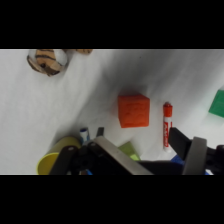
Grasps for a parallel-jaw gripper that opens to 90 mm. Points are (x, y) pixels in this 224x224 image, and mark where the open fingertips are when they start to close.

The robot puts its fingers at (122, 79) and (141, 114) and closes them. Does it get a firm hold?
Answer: No

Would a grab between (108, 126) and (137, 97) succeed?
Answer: No

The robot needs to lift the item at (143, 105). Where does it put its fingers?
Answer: [[117, 123], [147, 95]]

